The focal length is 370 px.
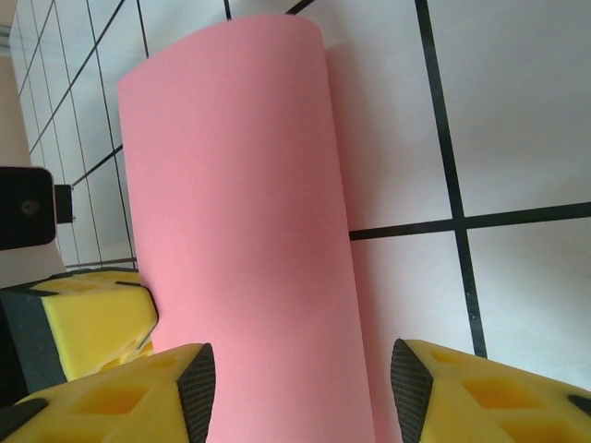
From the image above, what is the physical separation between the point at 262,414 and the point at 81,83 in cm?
39.1

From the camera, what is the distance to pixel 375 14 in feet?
0.428

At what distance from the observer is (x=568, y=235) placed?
0.099 meters

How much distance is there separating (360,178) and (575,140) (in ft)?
0.227

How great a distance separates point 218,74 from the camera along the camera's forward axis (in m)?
0.121

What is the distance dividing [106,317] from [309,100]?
0.111 m

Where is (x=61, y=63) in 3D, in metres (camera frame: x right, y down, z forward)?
(-0.270, -0.187, 0.416)

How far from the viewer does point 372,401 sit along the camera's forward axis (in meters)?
0.156

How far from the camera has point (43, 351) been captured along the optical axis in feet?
0.452

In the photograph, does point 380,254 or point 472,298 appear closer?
point 472,298

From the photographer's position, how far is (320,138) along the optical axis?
130mm

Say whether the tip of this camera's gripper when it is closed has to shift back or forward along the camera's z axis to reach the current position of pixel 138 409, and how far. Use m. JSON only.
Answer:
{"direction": "back", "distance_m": 0.033}

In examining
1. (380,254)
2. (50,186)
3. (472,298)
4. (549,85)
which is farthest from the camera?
(50,186)

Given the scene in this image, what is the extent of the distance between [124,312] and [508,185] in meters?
0.141

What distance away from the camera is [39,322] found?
13.7 centimetres

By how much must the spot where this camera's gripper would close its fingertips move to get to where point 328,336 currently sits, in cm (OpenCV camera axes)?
(1.0, 0.4, 3.4)

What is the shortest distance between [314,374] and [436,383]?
65mm

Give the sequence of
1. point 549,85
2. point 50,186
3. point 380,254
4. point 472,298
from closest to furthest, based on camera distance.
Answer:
point 549,85 → point 472,298 → point 380,254 → point 50,186

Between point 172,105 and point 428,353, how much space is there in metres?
0.113

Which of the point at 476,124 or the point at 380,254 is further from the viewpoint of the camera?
the point at 380,254

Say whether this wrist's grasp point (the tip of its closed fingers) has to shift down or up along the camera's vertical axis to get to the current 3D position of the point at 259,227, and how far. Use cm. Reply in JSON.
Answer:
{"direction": "up", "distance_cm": 3.4}

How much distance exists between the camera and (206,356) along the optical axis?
8.8 centimetres

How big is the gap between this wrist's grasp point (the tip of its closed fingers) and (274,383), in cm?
3.6

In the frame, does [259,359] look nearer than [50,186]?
Yes

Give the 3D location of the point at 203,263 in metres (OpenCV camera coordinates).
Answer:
(-0.033, 0.014, 0.131)

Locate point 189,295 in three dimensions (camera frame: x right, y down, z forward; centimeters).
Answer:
(-3.9, 2.6, 13.5)

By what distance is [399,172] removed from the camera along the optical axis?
13.2 centimetres
